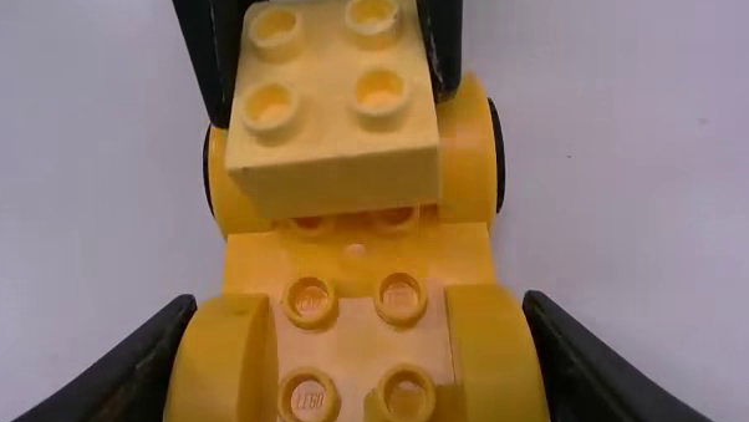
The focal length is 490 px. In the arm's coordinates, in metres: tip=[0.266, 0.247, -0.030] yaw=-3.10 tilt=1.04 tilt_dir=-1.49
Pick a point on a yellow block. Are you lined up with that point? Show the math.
Yellow block: pixel (334, 125)
Spot straight below the gripper: (362, 322)
Offset right in the image ≈ -0.001 m
Offset up in the image ≈ 0.021 m
Image right, in the arm's axes = (cos(yaw), sin(yaw)) = (cos(-3.10), sin(-3.10)) = (-0.999, -0.042)
Image up, in the arm's axes = (-sin(yaw), cos(yaw)) = (0.042, -0.999)
Move = offset right × image right + offset up × image up = -0.001 × (-0.999, -0.042) + 0.021 × (0.042, -0.999) = (0.002, -0.021) m
New position = tip + move = (0.266, 0.247) + (0.002, -0.021) = (0.268, 0.226) m
Distance to move = √(0.002² + (-0.021)²) = 0.021 m
Lined up (within 0.02 m)? 0.021 ≥ 0.02, so no
